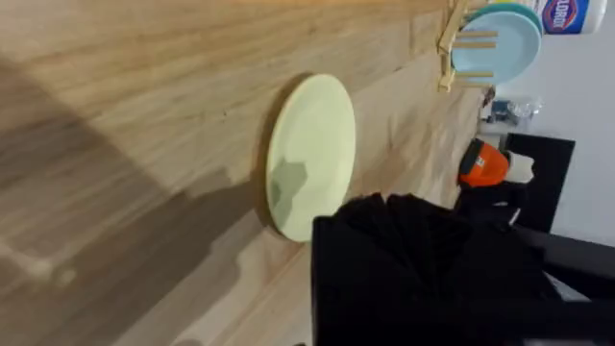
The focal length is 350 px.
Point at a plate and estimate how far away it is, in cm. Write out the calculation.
Position in the image: (312, 147)
Opposite edges: (294, 240), (327, 75)
Size in pixels = sqrt((327 - 294)^2 + (240 - 75)^2) = 168 px
Real size: about 11.3 cm
Depth = focal length * real size / size in pixels = 350 * 11.3 / 168 = 23.5 cm
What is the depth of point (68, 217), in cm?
11.8
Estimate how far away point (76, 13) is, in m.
0.109
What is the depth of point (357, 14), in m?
0.272
